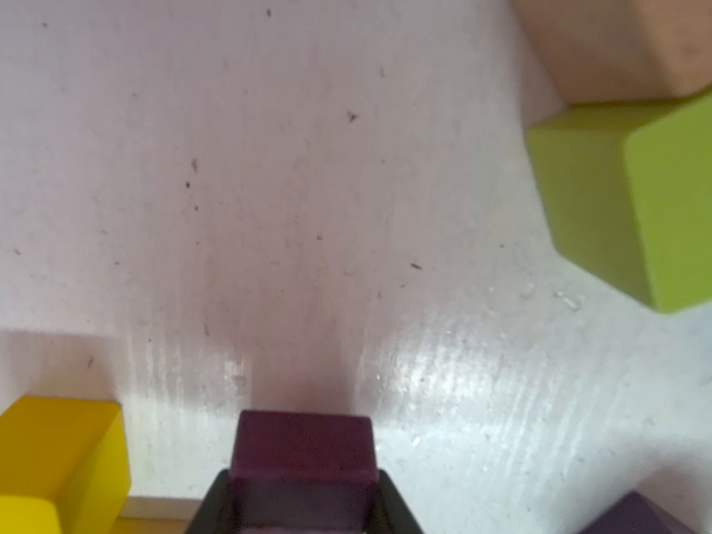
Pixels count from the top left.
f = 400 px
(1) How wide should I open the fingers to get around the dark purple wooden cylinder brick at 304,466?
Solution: 3.0 cm
